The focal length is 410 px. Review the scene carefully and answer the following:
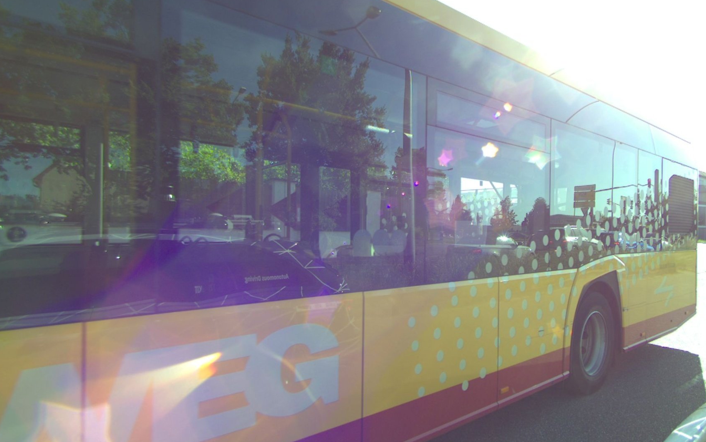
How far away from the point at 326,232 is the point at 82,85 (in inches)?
89.7

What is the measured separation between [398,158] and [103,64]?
3.85 metres

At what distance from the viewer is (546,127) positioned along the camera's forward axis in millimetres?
3227

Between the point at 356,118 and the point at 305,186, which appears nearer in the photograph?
the point at 356,118

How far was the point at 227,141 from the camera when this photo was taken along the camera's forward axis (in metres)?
4.26

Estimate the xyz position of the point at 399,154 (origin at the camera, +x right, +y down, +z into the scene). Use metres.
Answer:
(0.59, -0.81, 5.22)

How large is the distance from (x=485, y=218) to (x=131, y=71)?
2293mm

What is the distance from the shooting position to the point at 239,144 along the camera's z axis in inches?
168

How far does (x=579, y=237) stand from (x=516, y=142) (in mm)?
1388

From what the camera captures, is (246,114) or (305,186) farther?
(305,186)

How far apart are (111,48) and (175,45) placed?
0.23 m

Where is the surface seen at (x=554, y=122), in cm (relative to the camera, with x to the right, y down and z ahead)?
(161, -76, 328)

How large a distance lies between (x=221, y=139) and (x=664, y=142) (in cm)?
519

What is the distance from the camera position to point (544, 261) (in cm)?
332

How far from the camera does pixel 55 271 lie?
11.0ft

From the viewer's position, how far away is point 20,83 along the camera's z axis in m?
2.90

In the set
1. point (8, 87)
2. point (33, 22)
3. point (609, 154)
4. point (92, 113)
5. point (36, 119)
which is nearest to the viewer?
point (33, 22)

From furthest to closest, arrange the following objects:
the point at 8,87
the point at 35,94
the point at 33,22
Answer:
1. the point at 8,87
2. the point at 35,94
3. the point at 33,22

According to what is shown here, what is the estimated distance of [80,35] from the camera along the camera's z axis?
1.38m

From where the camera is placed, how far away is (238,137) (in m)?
3.44

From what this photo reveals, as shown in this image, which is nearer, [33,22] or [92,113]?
[33,22]

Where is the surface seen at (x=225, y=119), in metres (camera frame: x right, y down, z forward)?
(-1.16, -0.89, 3.78)

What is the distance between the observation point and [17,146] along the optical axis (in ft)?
10.6
